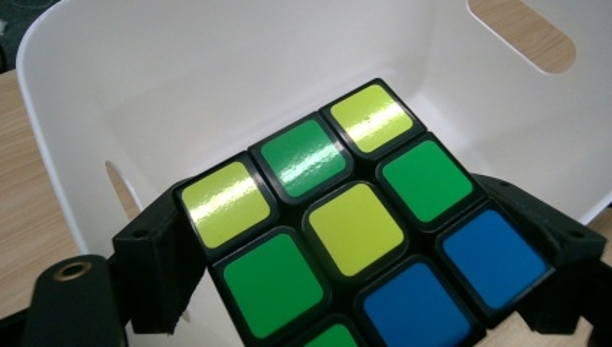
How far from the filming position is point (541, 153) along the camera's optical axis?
0.22 m

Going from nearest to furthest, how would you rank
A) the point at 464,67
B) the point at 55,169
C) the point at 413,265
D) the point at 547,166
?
1. the point at 413,265
2. the point at 55,169
3. the point at 547,166
4. the point at 464,67

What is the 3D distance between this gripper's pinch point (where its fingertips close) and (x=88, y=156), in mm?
100

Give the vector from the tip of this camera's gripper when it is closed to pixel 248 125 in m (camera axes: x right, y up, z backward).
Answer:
(-0.056, 0.047, -0.143)

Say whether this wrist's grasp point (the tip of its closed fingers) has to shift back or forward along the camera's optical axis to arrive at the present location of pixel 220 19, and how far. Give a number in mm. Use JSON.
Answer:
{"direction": "forward", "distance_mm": 63}

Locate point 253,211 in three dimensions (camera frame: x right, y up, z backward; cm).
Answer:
(-1.2, -0.8, -7.0)

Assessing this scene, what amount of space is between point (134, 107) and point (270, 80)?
9.8cm

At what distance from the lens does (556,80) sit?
0.20 metres

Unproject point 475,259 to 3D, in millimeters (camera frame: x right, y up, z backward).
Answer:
(36, -18, -65)

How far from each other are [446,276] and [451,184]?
2.1cm

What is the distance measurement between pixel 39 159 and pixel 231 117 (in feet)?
0.55

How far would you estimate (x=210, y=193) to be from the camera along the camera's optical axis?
0.07 meters

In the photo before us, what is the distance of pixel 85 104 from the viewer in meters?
0.14

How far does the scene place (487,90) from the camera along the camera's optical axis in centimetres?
24.1

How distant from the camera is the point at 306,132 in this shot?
0.08 m

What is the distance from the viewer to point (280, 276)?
2.51 inches

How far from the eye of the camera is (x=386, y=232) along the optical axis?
68 mm

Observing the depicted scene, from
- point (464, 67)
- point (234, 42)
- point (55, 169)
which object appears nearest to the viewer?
point (55, 169)

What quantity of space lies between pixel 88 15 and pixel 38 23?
0.02 metres

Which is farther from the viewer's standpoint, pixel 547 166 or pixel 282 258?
pixel 547 166

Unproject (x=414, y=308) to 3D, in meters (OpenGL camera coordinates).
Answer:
(0.021, -0.026, -0.061)

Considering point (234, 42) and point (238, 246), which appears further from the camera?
point (234, 42)

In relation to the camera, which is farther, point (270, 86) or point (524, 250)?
point (270, 86)

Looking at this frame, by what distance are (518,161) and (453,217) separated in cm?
21.6

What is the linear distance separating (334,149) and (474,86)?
0.732ft

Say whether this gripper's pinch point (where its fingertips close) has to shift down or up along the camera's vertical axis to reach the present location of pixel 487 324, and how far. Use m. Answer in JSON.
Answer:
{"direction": "down", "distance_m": 0.022}

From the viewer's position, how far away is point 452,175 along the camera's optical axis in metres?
0.07
